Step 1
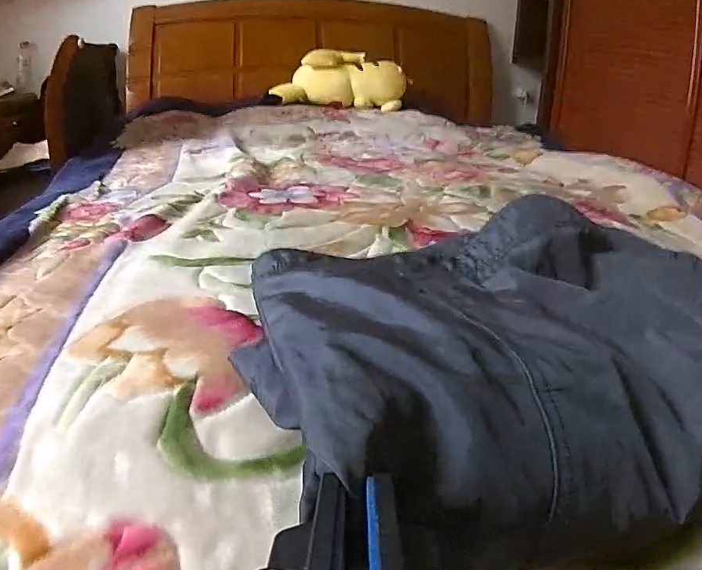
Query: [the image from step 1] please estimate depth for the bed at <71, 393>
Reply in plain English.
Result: Looking through the camera, the bed at <71, 393> is about 10.2 inches away.
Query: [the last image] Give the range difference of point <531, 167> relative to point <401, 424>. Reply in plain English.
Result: The offset in depth of point <531, 167> relative to point <401, 424> is 40.0 inches.
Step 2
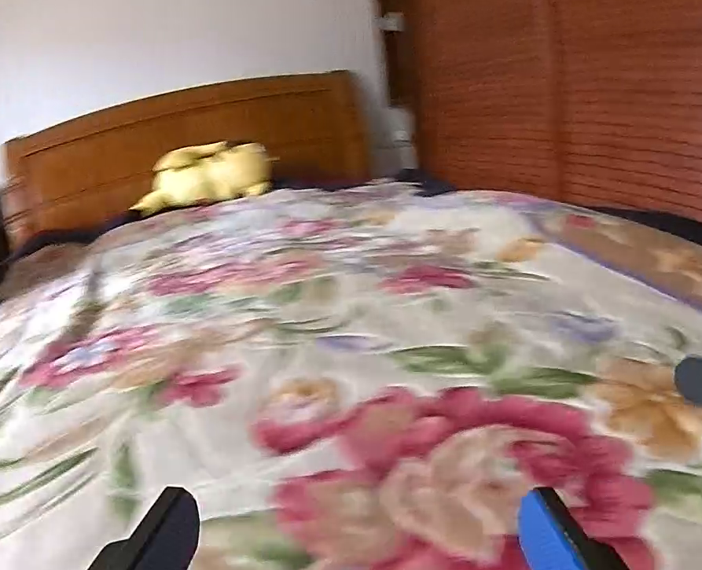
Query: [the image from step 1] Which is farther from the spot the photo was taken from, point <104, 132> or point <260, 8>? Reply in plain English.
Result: Of the pair point <104, 132> and point <260, 8>, the one farther out is point <260, 8>.
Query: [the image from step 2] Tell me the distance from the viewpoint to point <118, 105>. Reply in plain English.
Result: The depth of point <118, 105> is 64.3 inches.
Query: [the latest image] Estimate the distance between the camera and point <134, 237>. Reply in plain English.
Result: From where the picture was taken, point <134, 237> is about 53.6 inches away.
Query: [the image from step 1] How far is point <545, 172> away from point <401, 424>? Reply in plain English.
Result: The distance of point <545, 172> from point <401, 424> is about 44.6 inches.
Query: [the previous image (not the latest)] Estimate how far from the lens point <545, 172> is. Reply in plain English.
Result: The camera sees point <545, 172> at a depth of 43.6 inches.
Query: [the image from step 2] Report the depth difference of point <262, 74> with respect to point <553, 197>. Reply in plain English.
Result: Along the viewing axis, point <262, 74> lies beyond point <553, 197> by 27.4 inches.
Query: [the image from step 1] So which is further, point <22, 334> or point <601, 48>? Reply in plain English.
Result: Of point <22, 334> and point <601, 48>, the one with the larger depth is point <601, 48>.
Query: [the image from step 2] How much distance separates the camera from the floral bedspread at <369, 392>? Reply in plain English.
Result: The floral bedspread at <369, 392> lies at roughly 17.3 inches from the camera.
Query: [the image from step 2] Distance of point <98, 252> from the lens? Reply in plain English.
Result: The z-distance from the camera to point <98, 252> is 50.7 inches.
